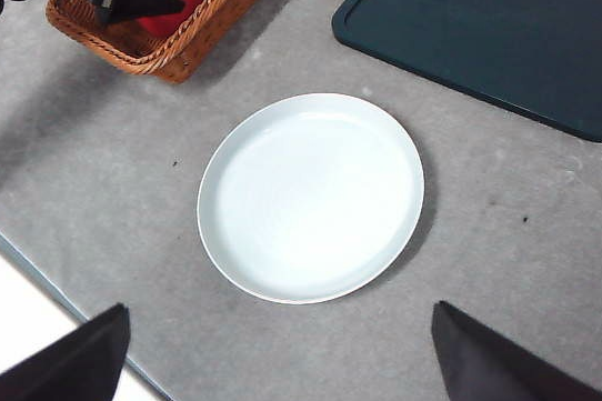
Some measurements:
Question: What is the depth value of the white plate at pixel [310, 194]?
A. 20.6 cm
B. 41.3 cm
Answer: B.

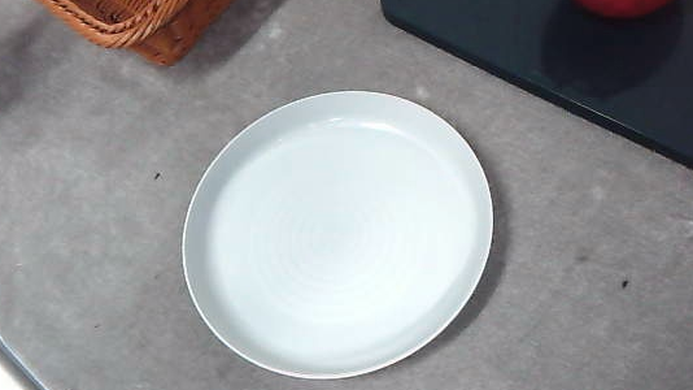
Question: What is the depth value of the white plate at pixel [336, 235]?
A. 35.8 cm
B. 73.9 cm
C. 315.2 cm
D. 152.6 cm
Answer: A.

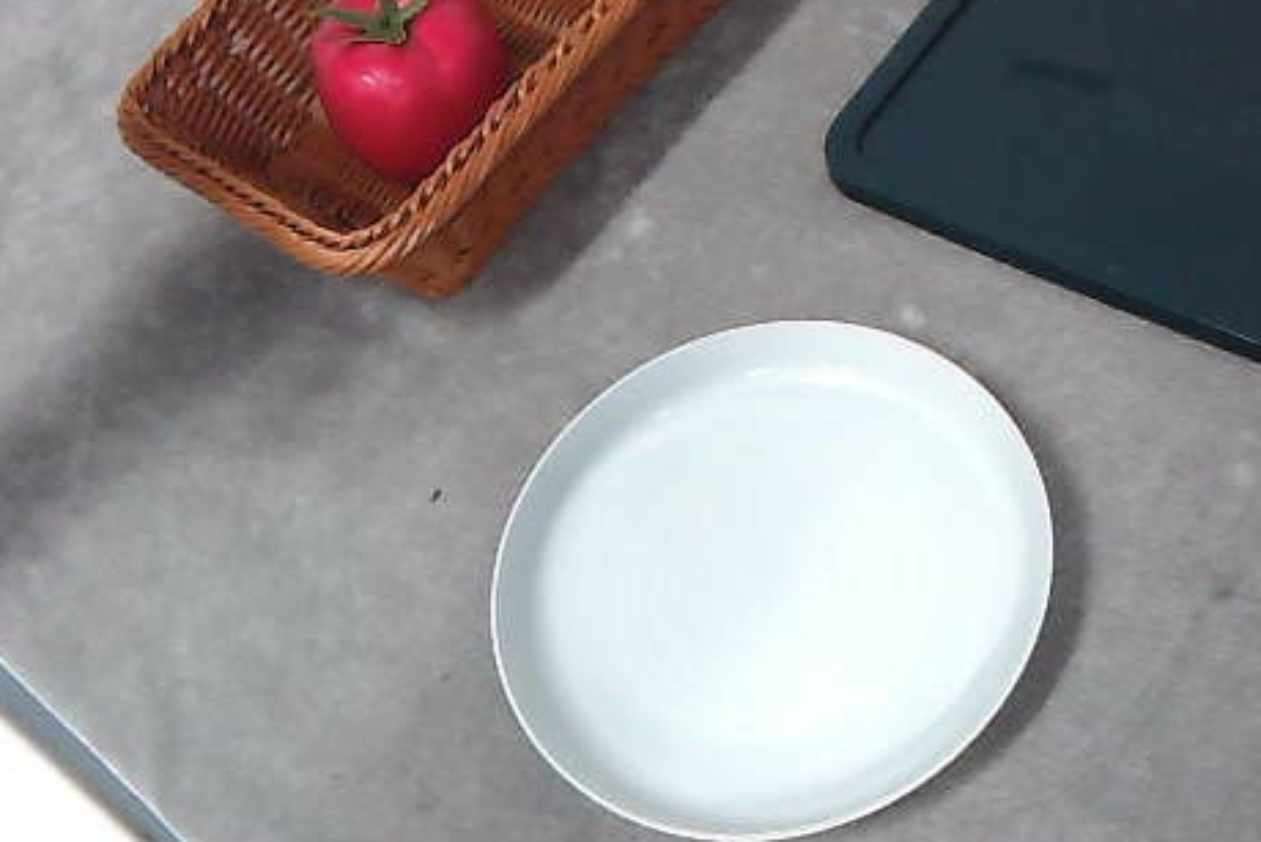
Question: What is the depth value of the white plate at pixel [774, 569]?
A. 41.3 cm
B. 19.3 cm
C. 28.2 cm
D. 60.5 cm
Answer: A.

